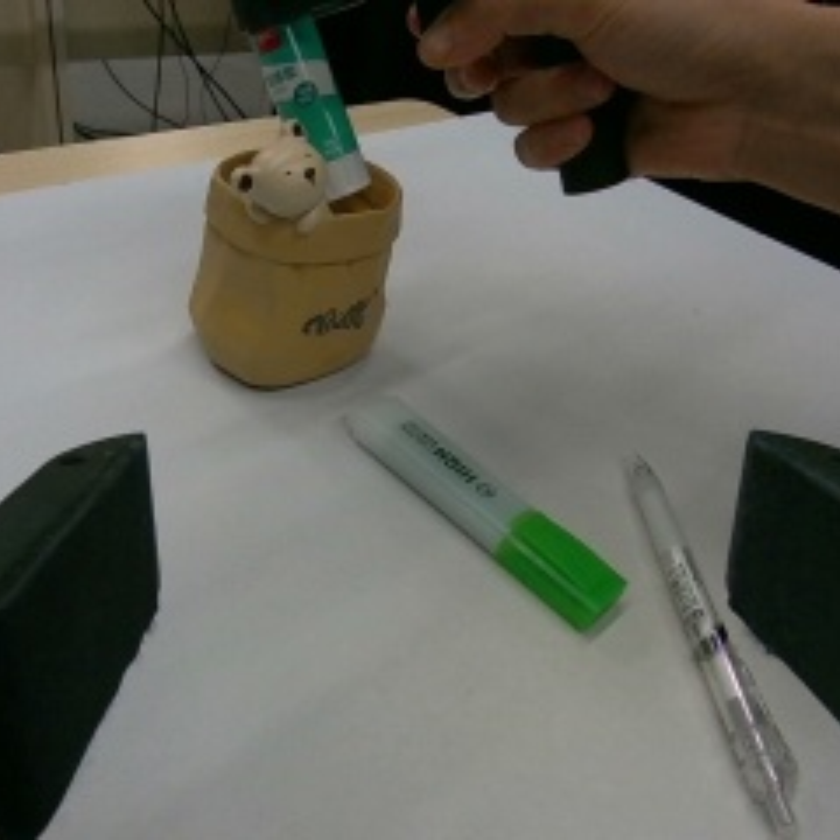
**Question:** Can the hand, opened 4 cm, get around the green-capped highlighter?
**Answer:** yes

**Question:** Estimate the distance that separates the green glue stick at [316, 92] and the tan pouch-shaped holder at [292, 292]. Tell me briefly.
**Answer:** Straight line: 7.3 cm.

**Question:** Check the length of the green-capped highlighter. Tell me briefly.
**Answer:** Around 12.1 cm, longest side.

